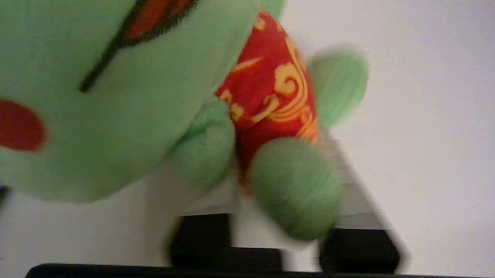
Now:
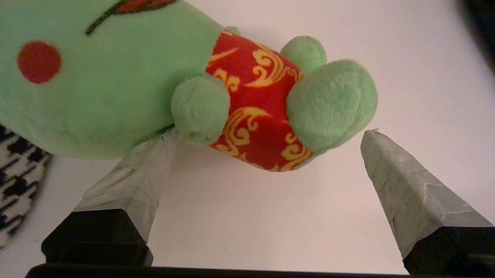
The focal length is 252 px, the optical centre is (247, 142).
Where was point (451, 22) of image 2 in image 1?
out of view
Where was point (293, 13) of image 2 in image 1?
out of view
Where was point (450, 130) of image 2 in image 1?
out of view
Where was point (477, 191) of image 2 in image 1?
out of view
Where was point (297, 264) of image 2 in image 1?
out of view
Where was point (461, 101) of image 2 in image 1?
out of view
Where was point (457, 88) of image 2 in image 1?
out of view
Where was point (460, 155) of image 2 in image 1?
out of view
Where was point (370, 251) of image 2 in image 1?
out of view
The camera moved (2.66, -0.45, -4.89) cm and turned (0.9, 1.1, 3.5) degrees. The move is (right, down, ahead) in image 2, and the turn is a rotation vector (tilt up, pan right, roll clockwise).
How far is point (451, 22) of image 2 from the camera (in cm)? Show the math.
Match in image 1: out of view, so can't triangulate
Depth by eye ≈ 35.9 cm
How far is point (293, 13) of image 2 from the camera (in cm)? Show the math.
Match in image 1: out of view, so can't triangulate
Depth by eye ≈ 30.0 cm
